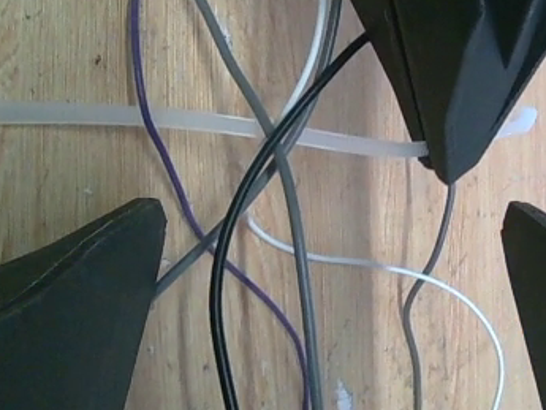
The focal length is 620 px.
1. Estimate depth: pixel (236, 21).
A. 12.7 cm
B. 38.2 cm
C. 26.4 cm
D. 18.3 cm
D
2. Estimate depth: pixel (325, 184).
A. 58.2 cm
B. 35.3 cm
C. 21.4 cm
C
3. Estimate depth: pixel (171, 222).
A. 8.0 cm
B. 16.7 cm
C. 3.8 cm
B
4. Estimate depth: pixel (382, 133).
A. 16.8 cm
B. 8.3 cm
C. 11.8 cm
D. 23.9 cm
D
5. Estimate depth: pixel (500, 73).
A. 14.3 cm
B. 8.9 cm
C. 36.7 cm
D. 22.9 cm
A
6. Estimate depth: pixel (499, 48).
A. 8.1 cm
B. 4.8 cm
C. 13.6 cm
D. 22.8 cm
C
